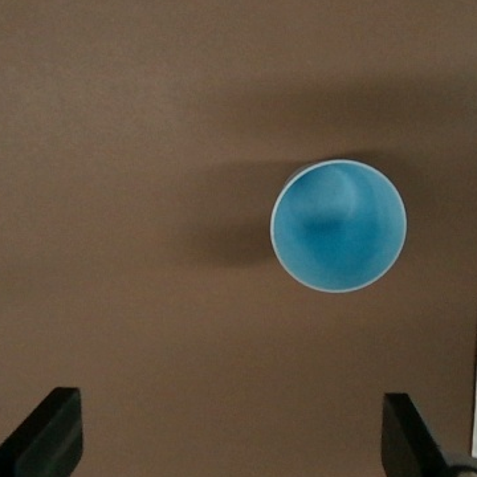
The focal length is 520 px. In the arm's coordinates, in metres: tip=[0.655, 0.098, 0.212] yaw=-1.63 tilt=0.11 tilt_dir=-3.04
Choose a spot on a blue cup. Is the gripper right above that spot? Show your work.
Blue cup: at (338, 224)
Going straight down, the gripper lands at: (245, 251)
Offset right in the picture ≈ 0.067 m
Offset up in the picture ≈ 0.018 m
Picture right, in the arm's axes = (cos(yaw), sin(yaw)) = (cos(-1.63), sin(-1.63)) = (-0.059, -0.998)
Picture up, in the arm's axes = (-sin(yaw), cos(yaw)) = (0.998, -0.059)
Move = offset right × picture right + offset up × picture up = 0.067 × (-0.059, -0.998) + 0.018 × (0.998, -0.059) = (0.014, -0.068) m
Goal = tip + move = (0.655, 0.098) + (0.014, -0.068) = (0.669, 0.030) m
Distance to move = √(0.014² + (-0.068)²) = 0.069 m
Lined up (within 0.02 m)? 0.069 ≥ 0.02, so no
